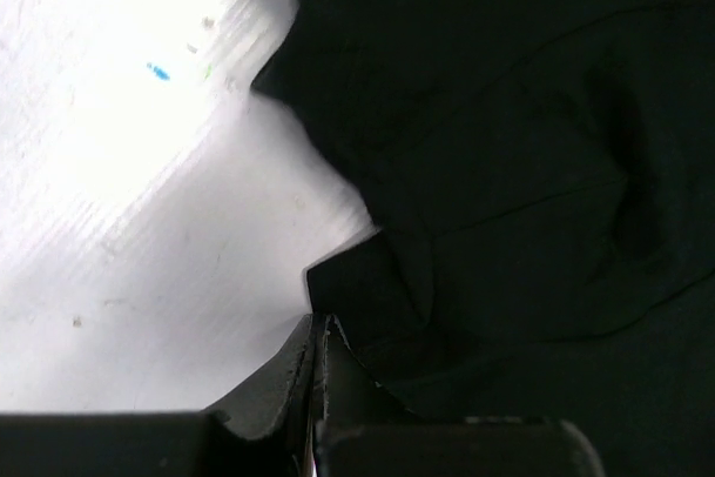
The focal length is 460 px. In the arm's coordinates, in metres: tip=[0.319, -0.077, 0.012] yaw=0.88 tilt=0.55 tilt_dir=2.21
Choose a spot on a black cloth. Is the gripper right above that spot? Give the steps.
Black cloth: at (515, 109)
Going straight down, the gripper lands at: (321, 316)
Offset right in the picture ≈ 0.061 m
Offset up in the picture ≈ 0.066 m
Picture right, in the arm's axes = (cos(yaw), sin(yaw)) = (cos(0.88), sin(0.88)) = (0.637, 0.771)
Picture up, in the arm's axes = (-sin(yaw), cos(yaw)) = (-0.771, 0.637)
Move = offset right × picture right + offset up × picture up = 0.061 × (0.637, 0.771) + 0.066 × (-0.771, 0.637) = (-0.012, 0.089) m
Target = tip + move = (0.319, -0.077) + (-0.012, 0.089) = (0.307, 0.012) m
Length of the move = √((-0.012)² + 0.089²) = 0.090 m
Lined up (within 0.02 m)? 0.090 ≥ 0.02, so no
